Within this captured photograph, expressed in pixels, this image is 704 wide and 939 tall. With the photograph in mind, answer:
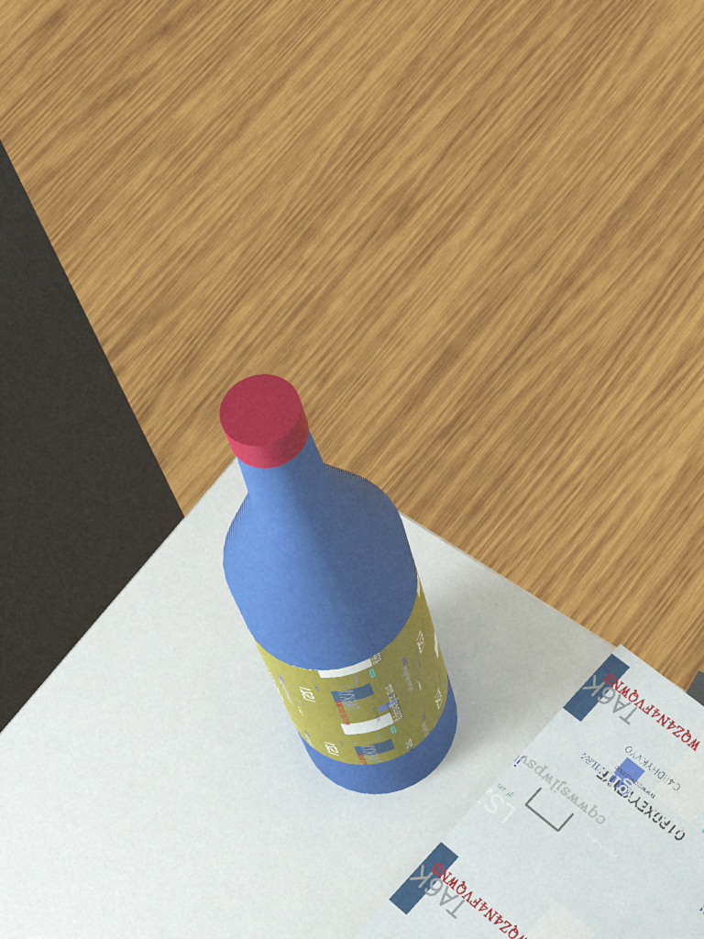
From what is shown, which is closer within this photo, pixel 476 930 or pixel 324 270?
pixel 476 930

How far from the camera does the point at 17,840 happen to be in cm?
104.1

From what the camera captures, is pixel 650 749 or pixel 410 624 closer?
pixel 410 624

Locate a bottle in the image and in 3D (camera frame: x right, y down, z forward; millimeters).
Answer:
(333, 601), at (-7, 52, 853)

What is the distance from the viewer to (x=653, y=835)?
979mm

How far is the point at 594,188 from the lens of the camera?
2.194 metres

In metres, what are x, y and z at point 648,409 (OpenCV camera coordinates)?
(0.284, -0.057, 2.062)

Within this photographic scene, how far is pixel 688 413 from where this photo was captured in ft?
6.738

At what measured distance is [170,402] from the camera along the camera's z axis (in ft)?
7.056

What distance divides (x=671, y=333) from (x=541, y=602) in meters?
1.081

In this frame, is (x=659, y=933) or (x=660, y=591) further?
(x=660, y=591)

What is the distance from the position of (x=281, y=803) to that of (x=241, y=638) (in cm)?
9.0

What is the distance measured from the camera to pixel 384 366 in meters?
2.131

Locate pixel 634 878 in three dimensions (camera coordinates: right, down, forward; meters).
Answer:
(0.127, 0.184, 0.971)

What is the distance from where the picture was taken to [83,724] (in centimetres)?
106.5

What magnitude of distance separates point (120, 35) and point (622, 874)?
1610 mm

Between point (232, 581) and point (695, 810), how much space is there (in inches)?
10.08

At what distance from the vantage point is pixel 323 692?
916mm
